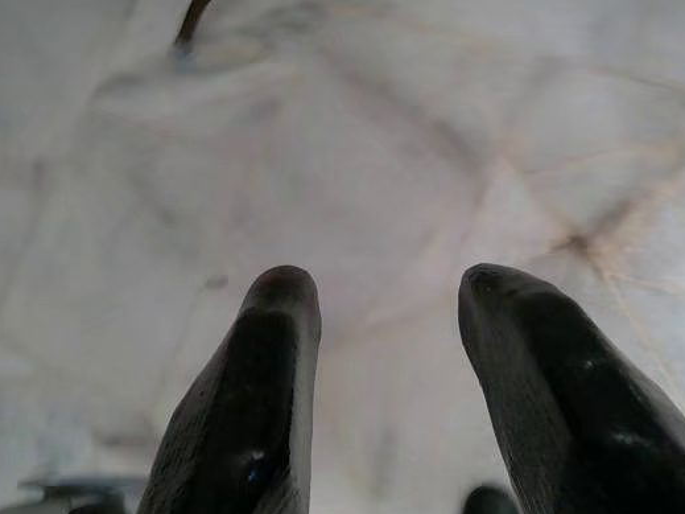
Work out how far the spot at pixel (485, 482) is from the spot at pixel (276, 53).
(A) 129.4 centimetres
(B) 67.1 centimetres
=> B
Depth of the spot at pixel (70, 73) from the viewer?
(A) 54.8 centimetres
(B) 88.7 centimetres
=> B
Measure the spot at pixel (176, 165) to the spot at pixel (552, 271), straight line.
(A) 106.2 centimetres
(B) 56.5 centimetres
=> B
Please tell me the depth of the spot at pixel (485, 482) as seen from the camera.
(A) 290.7 centimetres
(B) 173.1 centimetres
(C) 103.1 centimetres
(D) 61.4 centimetres
=> D
